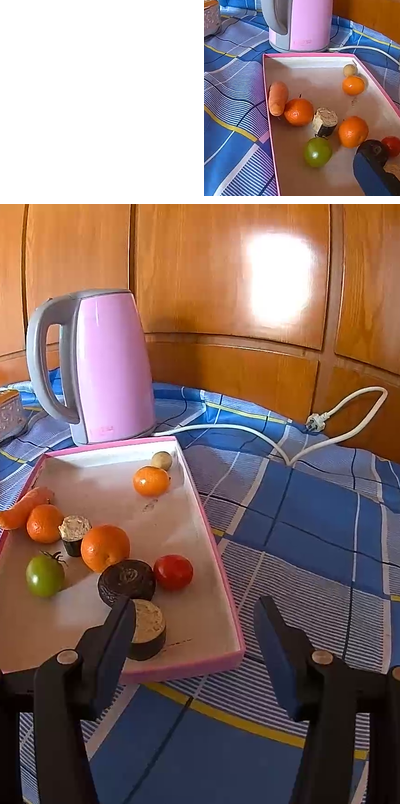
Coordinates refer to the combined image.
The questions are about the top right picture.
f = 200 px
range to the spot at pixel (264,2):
11.8 inches.
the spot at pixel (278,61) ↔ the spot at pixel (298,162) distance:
8.1 inches.
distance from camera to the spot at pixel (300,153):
8.9 inches.
